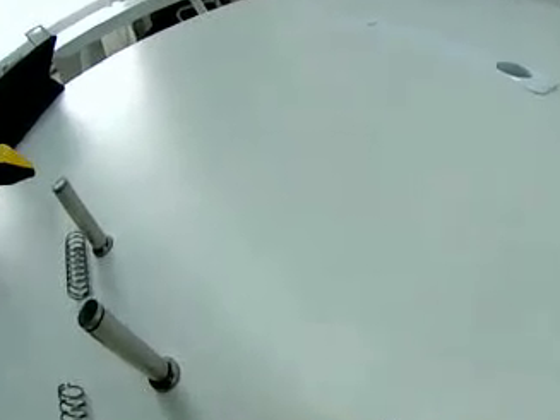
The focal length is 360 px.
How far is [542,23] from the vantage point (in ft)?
1.480

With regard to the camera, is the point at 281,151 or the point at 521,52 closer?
the point at 281,151

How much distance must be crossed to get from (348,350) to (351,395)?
2.0 centimetres

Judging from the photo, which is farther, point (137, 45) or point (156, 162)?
point (137, 45)

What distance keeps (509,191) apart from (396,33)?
0.309m

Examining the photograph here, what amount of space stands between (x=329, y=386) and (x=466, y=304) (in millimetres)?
71

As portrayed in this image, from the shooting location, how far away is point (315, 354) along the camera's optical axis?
0.141 m

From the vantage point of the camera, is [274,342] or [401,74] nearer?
[274,342]

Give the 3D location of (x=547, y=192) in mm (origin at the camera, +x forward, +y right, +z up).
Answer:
(174, 157, 16)

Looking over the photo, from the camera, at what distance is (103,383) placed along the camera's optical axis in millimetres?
155

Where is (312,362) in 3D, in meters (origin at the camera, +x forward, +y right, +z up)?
(0.139, 0.011, -0.062)

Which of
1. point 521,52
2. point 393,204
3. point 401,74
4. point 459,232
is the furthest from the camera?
point 521,52

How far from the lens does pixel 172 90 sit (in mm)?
391

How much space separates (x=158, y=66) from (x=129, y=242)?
0.364 meters

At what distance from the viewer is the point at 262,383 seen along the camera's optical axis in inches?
5.42

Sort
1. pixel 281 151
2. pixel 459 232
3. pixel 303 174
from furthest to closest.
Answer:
pixel 281 151 > pixel 303 174 > pixel 459 232

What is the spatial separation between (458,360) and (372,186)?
0.113 m

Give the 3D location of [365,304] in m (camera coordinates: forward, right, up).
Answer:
(0.152, 0.037, -0.042)

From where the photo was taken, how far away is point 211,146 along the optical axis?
0.275 m

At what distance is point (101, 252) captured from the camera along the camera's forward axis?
0.221 metres

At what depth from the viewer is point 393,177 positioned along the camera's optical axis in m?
0.207

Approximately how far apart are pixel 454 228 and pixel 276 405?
0.123m

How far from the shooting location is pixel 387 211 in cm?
18.9
